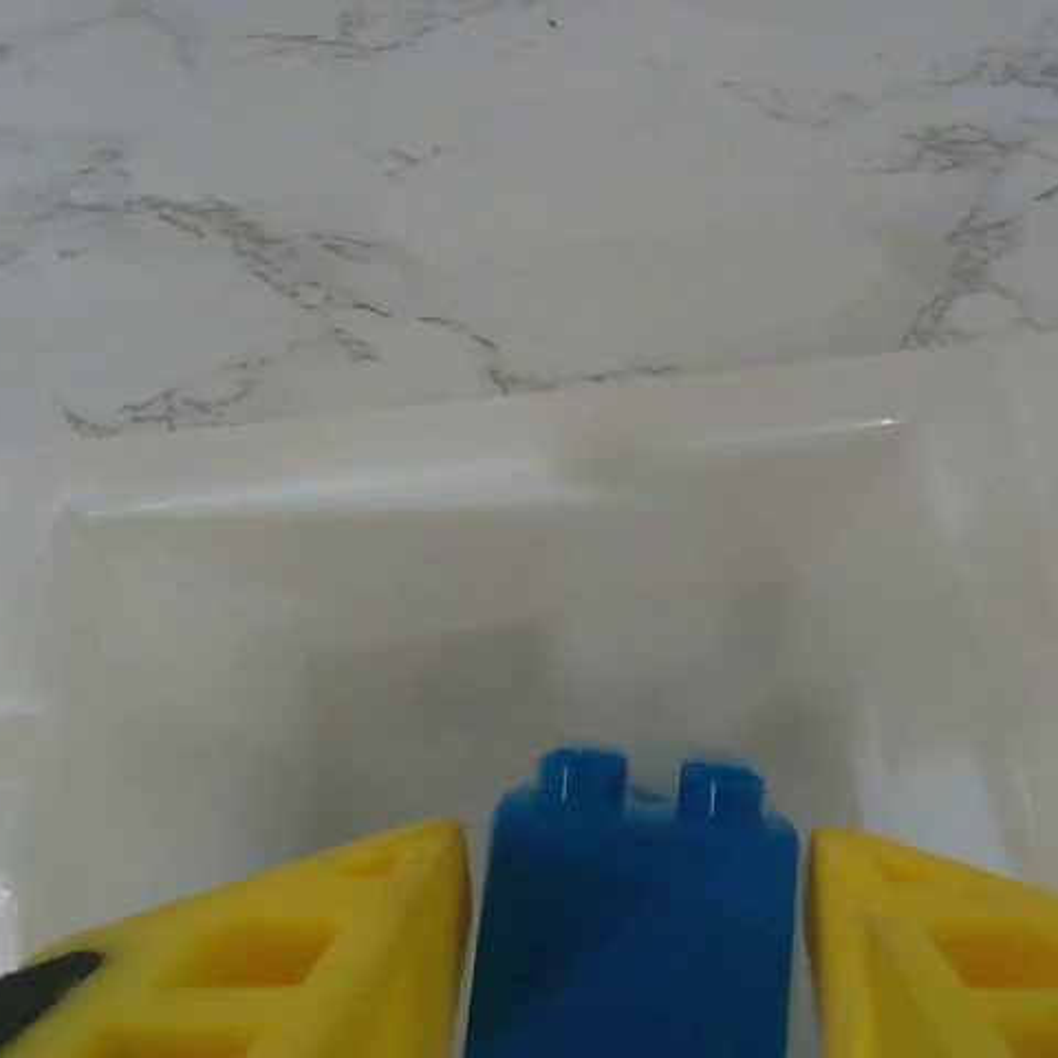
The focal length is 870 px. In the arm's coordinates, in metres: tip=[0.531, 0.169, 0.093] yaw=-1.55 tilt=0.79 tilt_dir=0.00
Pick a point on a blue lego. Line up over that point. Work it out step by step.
Blue lego: pixel (635, 929)
Spot straight below the gripper: (640, 871)
Gap right in the image ≈ -0.001 m
Gap up in the image ≈ -0.006 m
Image right, in the arm's axes = (cos(yaw), sin(yaw)) = (cos(-1.55), sin(-1.55)) = (0.021, -1.000)
Image up, in the arm's axes = (-sin(yaw), cos(yaw)) = (1.000, 0.021)
Move = gap right × image right + gap up × image up = -0.001 × (0.021, -1.000) + (-0.006) × (1.000, 0.021) = (-0.006, 0.001) m
New position = tip + move = (0.531, 0.169) + (-0.006, 0.001) = (0.525, 0.170) m
Length of the move = √((-0.006)² + 0.001²) = 0.006 m
Lined up to begin with (within 0.02 m)? 0.006 < 0.02, so yes
